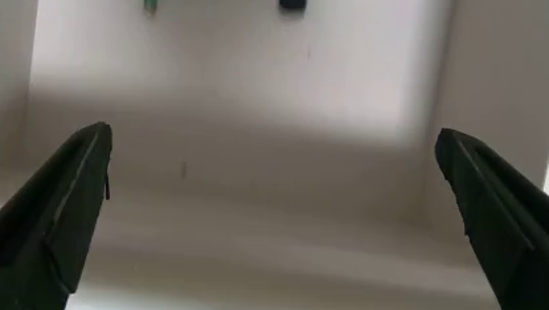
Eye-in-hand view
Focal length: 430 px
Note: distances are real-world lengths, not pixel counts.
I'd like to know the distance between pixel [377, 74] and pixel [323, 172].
9.2 cm
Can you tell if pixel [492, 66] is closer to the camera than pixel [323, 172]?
yes
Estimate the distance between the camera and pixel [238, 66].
35.2 cm
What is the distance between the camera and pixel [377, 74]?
36.0 cm
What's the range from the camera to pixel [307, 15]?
35.1 cm
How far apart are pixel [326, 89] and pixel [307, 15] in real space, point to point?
6.2 cm
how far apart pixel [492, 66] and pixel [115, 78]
27.9 cm
